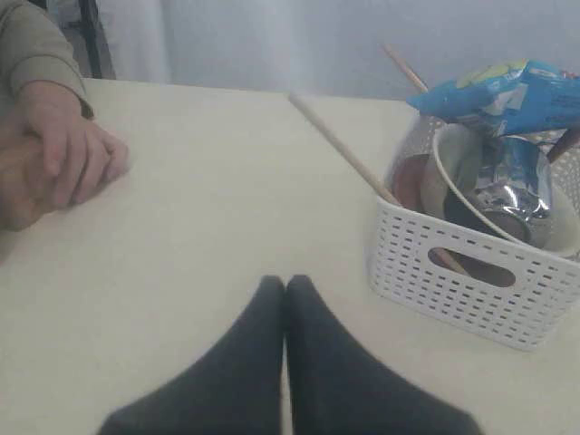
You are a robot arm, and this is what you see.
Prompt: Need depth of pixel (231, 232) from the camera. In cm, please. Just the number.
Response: 41.9

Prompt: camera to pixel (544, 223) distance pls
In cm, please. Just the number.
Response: 29.7

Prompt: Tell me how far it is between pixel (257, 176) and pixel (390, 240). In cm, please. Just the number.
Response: 21.4

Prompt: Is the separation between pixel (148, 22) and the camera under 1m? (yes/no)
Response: Yes

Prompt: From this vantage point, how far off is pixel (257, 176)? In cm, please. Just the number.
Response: 49.8

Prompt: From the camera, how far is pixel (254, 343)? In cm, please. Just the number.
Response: 8.0

